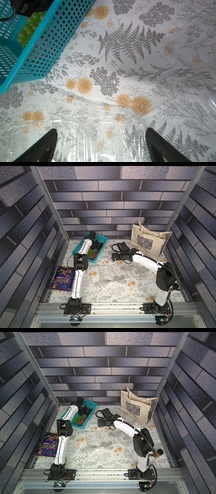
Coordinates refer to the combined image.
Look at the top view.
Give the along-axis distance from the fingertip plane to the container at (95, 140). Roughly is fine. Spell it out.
Seventy-eight millimetres.

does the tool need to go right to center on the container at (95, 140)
No.

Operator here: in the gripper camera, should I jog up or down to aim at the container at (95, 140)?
Down.

